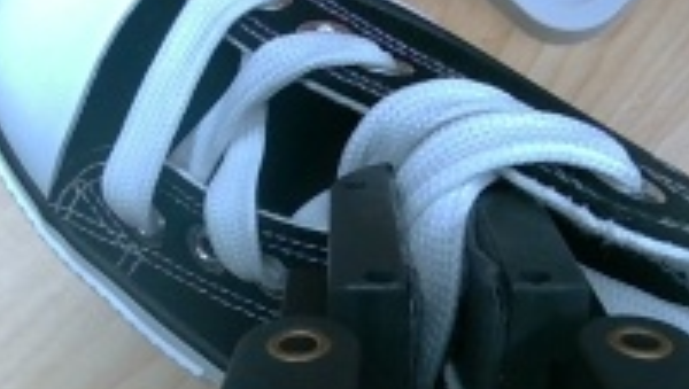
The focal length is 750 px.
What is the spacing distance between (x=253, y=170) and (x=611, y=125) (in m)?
0.157

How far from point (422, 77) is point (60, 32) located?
86 mm

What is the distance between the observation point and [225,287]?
5.75 inches

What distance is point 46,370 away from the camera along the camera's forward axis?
0.829 feet

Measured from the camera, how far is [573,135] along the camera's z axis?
11.4cm

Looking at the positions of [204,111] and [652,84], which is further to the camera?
[652,84]

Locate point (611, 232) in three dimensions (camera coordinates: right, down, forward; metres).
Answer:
(0.039, 0.006, 0.107)

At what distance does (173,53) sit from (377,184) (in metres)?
0.064

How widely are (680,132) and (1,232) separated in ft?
0.775

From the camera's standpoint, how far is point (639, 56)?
0.259 m

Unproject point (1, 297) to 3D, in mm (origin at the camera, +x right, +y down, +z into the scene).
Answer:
(-117, 36, 258)

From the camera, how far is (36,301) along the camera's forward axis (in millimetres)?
257

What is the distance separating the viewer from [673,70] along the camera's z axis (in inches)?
10.15

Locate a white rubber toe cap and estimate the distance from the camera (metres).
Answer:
(70, 36), 0.173 metres

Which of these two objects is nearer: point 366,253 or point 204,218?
point 366,253

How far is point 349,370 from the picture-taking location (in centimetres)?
7.4

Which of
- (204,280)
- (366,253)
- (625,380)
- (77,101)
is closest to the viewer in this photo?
(625,380)

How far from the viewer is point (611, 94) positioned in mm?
258
